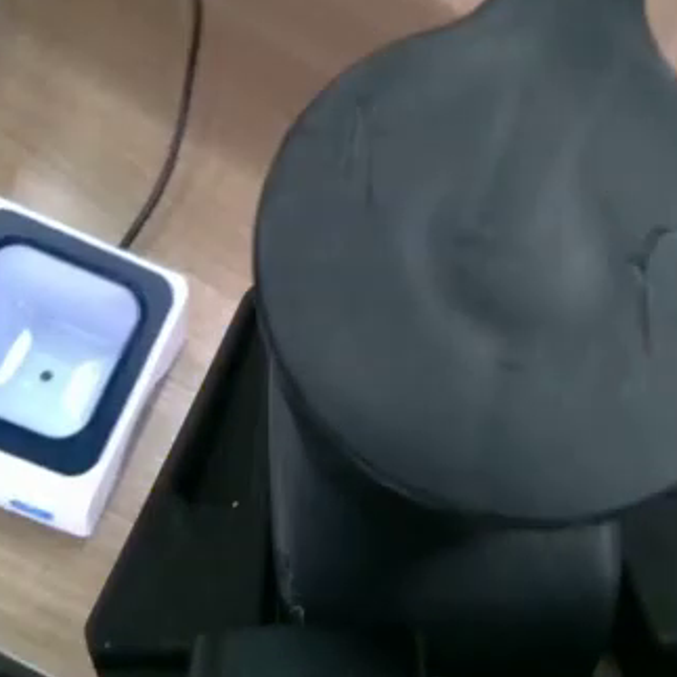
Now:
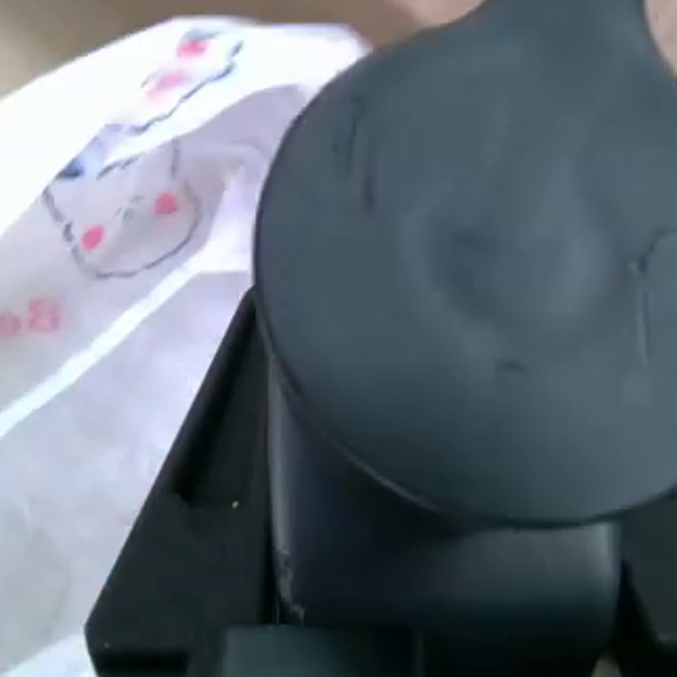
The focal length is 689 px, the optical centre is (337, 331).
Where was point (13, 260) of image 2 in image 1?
out of view
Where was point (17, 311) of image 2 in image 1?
out of view
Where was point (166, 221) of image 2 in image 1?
out of view
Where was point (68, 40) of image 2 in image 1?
out of view
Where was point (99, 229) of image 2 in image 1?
out of view
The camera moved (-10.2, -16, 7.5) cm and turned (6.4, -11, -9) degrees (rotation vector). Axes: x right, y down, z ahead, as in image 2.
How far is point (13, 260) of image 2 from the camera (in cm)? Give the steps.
Same point in image 1: out of view, so can't triangulate
Depth ≈ 32.8 cm
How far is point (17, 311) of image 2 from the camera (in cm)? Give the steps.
Same point in image 1: out of view, so can't triangulate
Depth ≈ 32.9 cm
